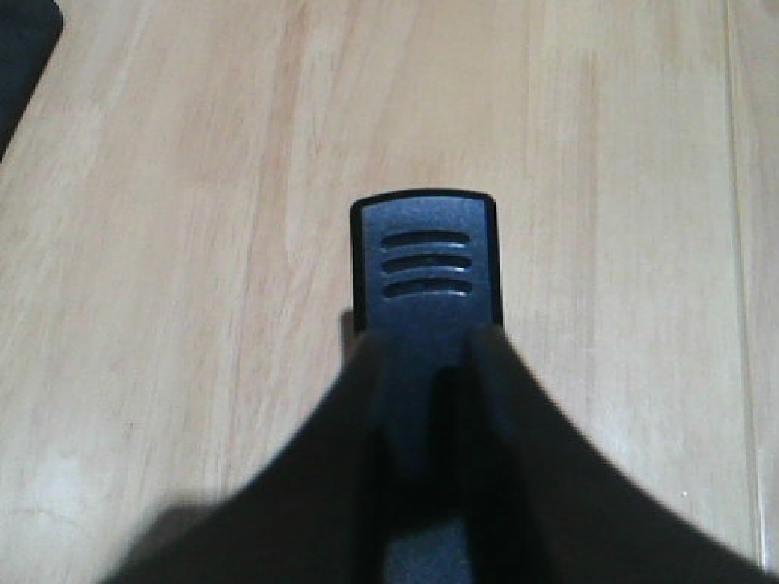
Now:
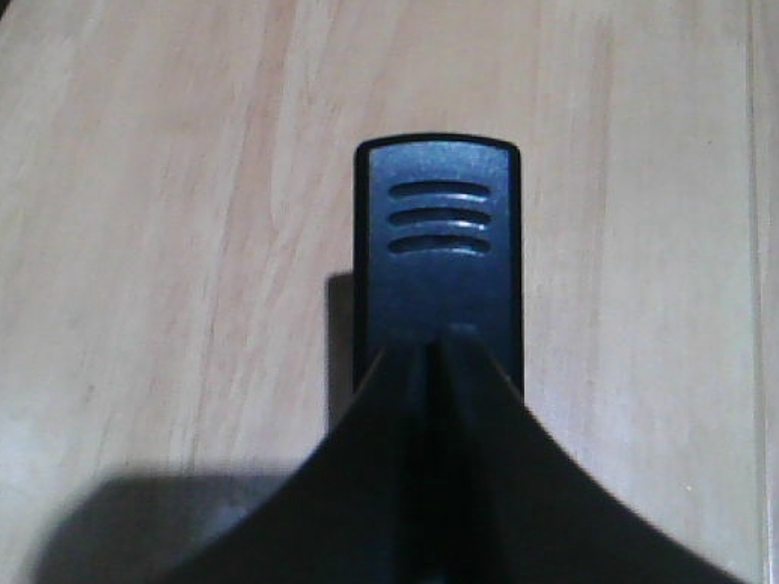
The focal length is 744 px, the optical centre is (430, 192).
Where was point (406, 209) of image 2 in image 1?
[396, 258]
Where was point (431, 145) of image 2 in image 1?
[416, 200]
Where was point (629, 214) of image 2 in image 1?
[618, 238]
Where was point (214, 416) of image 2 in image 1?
[243, 446]
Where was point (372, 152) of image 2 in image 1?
[364, 209]
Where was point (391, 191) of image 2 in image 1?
[382, 243]
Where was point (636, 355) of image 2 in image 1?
[630, 372]
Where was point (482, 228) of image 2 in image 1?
[464, 270]
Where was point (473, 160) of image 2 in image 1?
[453, 211]
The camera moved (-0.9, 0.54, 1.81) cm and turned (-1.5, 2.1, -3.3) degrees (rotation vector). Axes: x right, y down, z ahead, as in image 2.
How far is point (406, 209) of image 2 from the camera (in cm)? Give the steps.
Match in image 1: (396, 258)
Lens distortion: small
Corrected for the turn = (396, 258) rotated by (1.5, -2.1, 3.3) degrees = (366, 236)
Disparity in x = 366 − 406 = -40 px
Pixels from centre = 366 − 430 = -64 px
Depth = (focal length × move right − pixels from centre × move ahead) / disparity = (744 × (-0.9) − (-64) × 1.81) / (-40) = (-669.6 − (-115.84)) / (-40) = -553.76 / (-40) = 13.8 cm
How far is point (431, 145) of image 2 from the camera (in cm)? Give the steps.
Match in image 1: (416, 200)
Lens distortion: small
Corrected for the turn = (416, 200) rotated by (1.5, -2.1, 3.3) degrees = (389, 179)
Disparity in x = 389 − 431 = -42 px
Pixels from centre = 389 − 430 = -41 px
Depth = (focal length × move right − pixels from centre × move ahead) / disparity = (744 × (-0.9) − (-41) × 1.81) / (-42) = (-669.6 − (-74.21)) / (-42) = -595.39 / (-42) = 14.2 cm
